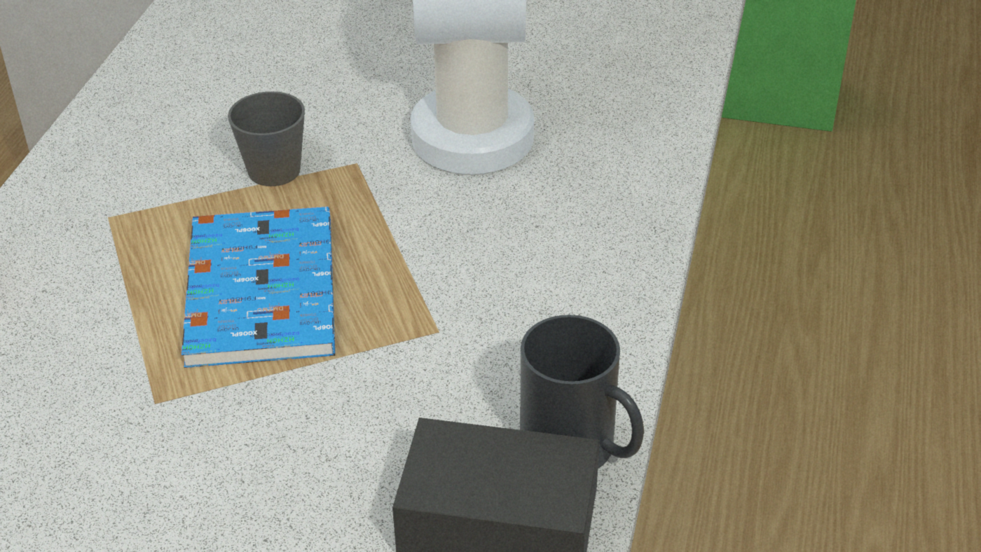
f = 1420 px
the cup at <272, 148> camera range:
147 centimeters
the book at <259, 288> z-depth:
137 centimeters
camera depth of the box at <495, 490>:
112 centimeters
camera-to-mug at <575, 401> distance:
115 centimeters
